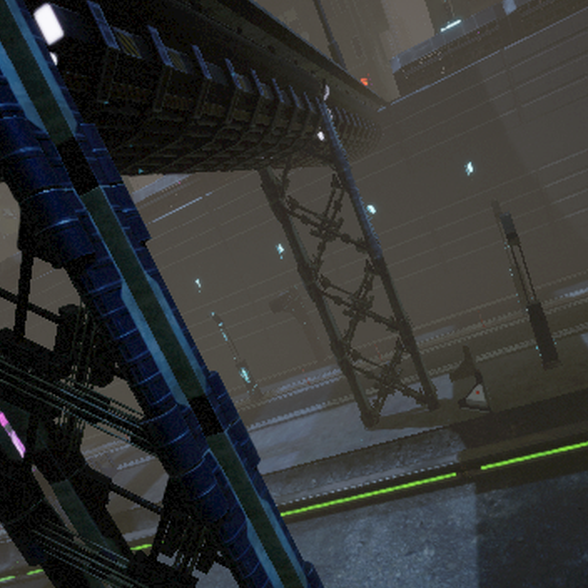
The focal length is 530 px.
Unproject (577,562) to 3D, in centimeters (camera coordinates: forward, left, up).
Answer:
(1070, -632, -596)

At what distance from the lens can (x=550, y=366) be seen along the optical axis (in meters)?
18.2

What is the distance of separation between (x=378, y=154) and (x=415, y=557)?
74.0 ft

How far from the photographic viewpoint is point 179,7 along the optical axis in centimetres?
928

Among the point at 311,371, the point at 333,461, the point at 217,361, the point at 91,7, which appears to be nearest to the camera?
the point at 91,7

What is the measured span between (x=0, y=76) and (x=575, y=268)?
2959 cm

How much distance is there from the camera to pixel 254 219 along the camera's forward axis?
1315 inches

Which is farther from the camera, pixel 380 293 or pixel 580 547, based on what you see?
pixel 380 293

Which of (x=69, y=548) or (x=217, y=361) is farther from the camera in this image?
(x=217, y=361)

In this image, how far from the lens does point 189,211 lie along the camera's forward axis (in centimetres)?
3453

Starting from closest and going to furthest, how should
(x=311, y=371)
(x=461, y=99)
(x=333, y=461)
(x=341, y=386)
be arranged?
(x=333, y=461) < (x=341, y=386) < (x=461, y=99) < (x=311, y=371)

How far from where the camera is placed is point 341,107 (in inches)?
841

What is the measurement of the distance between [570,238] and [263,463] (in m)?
20.4

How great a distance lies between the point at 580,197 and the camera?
27857 millimetres

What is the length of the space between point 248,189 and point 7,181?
28316 millimetres

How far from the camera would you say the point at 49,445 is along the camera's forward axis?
719cm

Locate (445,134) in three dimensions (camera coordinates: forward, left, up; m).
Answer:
(29.25, -8.09, 8.15)

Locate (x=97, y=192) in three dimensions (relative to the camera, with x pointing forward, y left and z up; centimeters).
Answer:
(604, 204, 100)

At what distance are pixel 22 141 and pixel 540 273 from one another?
29.1 meters

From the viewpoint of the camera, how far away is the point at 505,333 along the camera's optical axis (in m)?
24.0

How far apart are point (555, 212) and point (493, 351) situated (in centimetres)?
1042

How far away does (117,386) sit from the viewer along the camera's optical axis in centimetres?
3929
